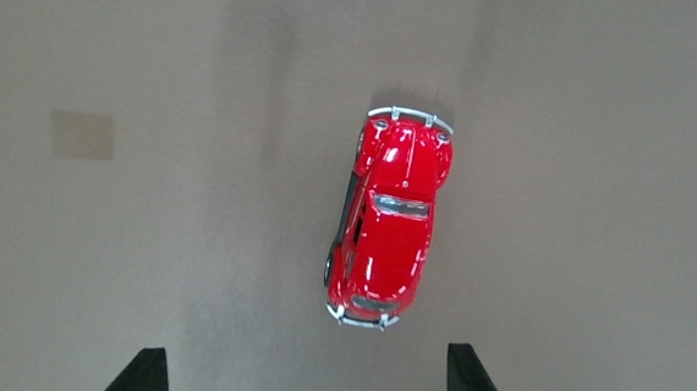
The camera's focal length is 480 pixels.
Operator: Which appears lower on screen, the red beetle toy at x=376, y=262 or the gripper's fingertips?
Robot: the gripper's fingertips
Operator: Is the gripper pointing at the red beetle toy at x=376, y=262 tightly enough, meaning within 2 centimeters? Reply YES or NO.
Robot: NO
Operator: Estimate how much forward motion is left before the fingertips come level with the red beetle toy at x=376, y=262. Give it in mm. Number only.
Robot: 61
